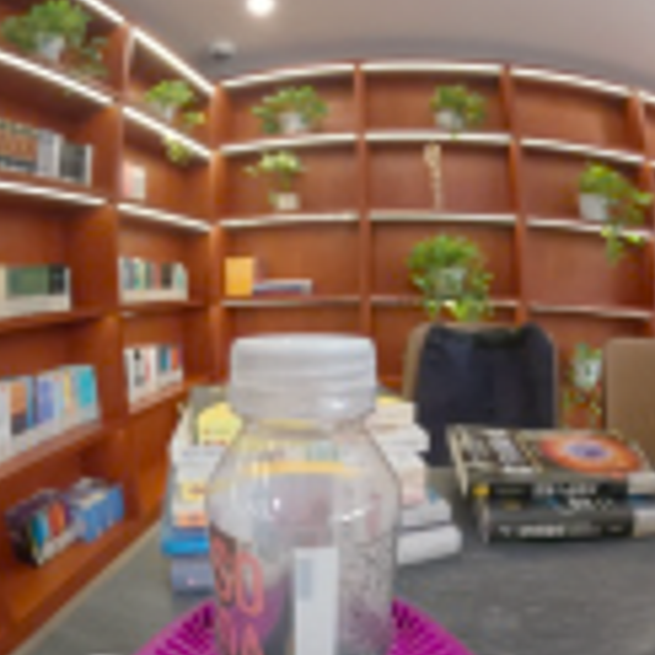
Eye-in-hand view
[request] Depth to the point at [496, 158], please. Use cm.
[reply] 231 centimetres.
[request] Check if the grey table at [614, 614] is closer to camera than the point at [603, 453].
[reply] Yep.
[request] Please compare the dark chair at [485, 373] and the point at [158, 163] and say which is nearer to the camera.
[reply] The dark chair at [485, 373].
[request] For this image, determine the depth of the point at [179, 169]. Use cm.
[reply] 260 centimetres.
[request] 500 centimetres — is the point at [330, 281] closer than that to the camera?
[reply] Yep.
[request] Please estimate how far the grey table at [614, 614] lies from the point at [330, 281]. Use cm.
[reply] 240 centimetres.
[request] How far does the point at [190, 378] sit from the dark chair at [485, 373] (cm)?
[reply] 199 centimetres.
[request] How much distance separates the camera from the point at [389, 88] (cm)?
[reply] 238 centimetres.
